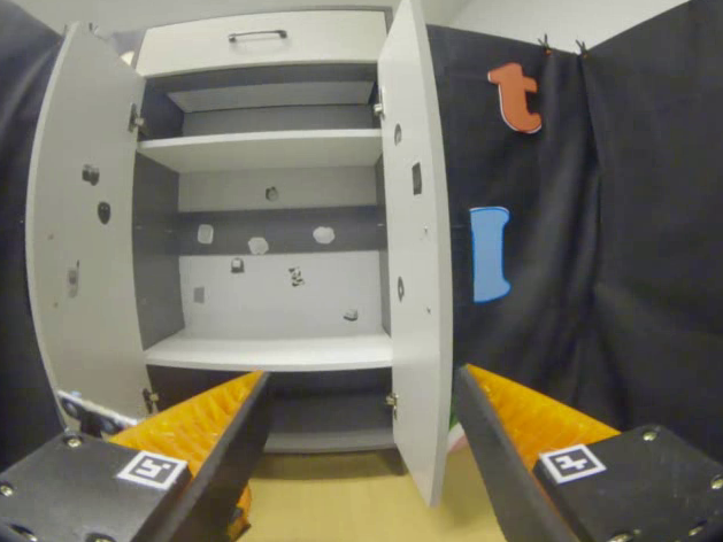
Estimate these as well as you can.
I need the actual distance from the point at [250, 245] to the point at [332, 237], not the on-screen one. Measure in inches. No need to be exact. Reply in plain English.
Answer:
Just about 8 inches.
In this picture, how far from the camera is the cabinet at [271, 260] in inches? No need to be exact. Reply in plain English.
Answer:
Close to 34 inches.
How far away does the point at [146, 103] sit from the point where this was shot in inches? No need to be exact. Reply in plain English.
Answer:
Approximately 22 inches.
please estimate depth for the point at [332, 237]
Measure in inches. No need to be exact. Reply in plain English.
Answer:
It's 34 inches away.
